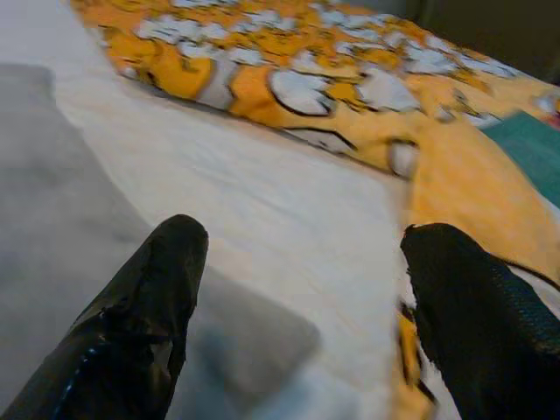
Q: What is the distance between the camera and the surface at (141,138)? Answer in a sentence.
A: From the lens, the surface at (141,138) is about 17.7 inches away.
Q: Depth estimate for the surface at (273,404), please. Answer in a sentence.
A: From where the picture was taken, the surface at (273,404) is about 10.3 inches away.
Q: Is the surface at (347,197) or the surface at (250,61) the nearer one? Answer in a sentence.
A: Weighing the surface at (347,197) against the surface at (250,61) for camera distance, the nearer is the surface at (347,197).
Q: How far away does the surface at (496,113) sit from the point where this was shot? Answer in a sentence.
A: Along the camera's viewing axis, the surface at (496,113) is 23.1 inches out.
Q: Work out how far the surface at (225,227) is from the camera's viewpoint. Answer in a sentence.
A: The estimated depth of the surface at (225,227) from the camera is 14.3 inches.
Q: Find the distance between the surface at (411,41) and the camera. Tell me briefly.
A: The depth of the surface at (411,41) is 34.3 inches.
